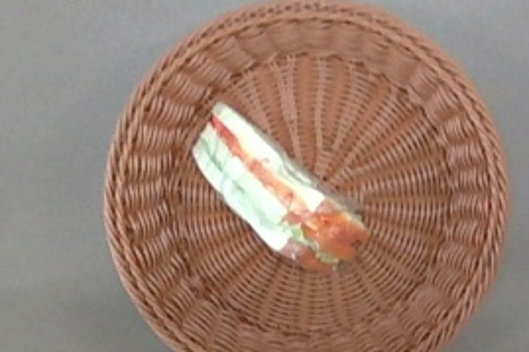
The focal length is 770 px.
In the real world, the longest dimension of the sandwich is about 146 mm.
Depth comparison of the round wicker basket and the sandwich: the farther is the round wicker basket.
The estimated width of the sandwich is 50 mm.
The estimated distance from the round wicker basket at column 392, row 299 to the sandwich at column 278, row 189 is 155 mm.
